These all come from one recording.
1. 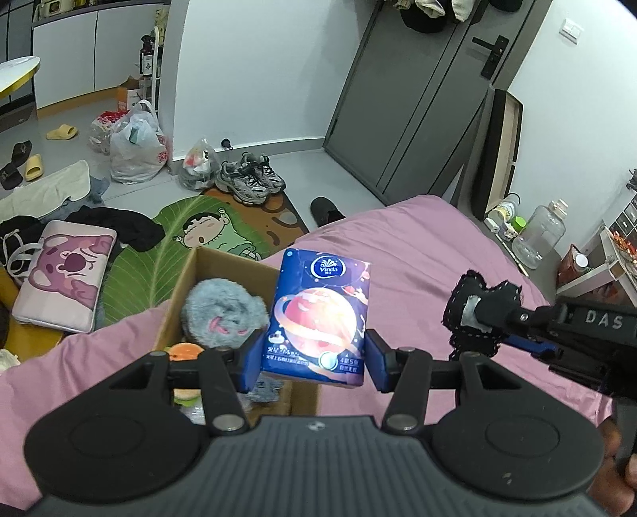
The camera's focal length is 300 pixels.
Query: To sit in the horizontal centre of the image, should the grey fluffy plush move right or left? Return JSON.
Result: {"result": "right"}
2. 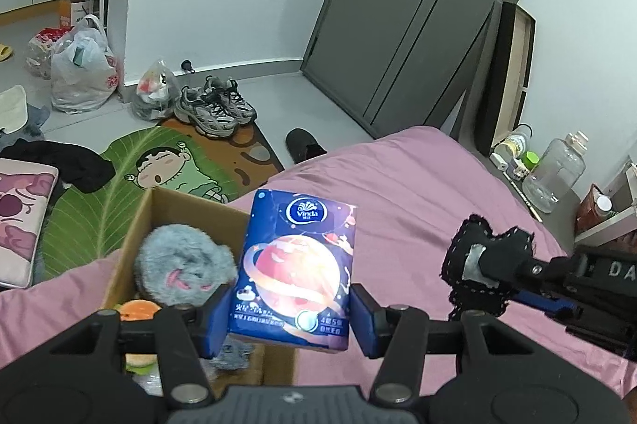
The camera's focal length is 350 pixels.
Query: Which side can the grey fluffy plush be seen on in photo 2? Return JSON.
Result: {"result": "left"}
